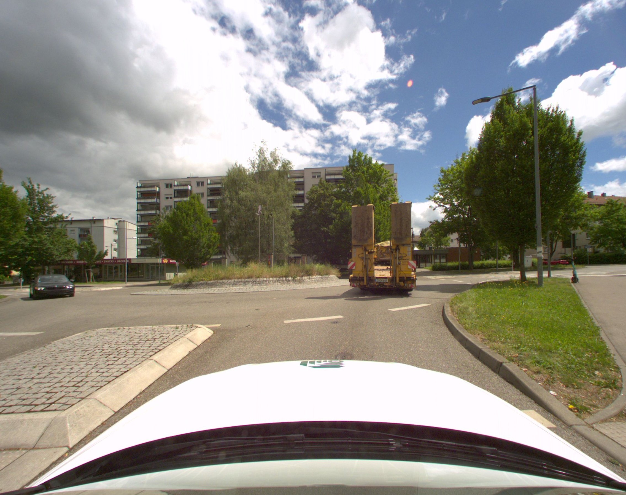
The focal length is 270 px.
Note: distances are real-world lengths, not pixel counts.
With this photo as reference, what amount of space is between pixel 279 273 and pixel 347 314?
8949 mm

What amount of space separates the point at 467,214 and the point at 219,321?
35.5m

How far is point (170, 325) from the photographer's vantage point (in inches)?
216

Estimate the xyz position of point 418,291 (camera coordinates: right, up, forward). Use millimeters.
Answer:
(4261, -1784, 10700)

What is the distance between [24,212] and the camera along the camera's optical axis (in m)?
15.5

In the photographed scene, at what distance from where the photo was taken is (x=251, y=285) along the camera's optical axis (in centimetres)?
1415

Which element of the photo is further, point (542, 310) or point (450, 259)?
point (450, 259)

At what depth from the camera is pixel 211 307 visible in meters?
8.67

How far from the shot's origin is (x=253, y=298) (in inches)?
405

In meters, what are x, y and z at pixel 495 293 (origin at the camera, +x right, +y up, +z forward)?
(5.38, -1.36, 7.75)

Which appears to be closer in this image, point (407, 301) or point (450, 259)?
point (407, 301)

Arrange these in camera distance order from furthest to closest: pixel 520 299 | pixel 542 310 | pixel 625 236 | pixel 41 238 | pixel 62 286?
pixel 625 236
pixel 41 238
pixel 62 286
pixel 520 299
pixel 542 310

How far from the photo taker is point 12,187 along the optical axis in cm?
1460

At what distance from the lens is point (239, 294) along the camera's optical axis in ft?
36.7

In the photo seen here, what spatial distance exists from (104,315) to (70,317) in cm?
104

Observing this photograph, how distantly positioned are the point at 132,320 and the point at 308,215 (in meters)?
30.9

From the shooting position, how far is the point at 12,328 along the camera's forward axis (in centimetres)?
690

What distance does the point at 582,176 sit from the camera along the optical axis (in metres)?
12.1

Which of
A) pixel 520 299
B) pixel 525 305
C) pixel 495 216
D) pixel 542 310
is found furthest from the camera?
pixel 495 216

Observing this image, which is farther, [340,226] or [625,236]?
[625,236]

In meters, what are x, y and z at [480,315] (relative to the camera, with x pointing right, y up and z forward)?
(3.52, -1.41, 5.50)

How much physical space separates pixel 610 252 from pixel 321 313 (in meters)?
75.6

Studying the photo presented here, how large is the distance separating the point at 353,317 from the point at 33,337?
704cm
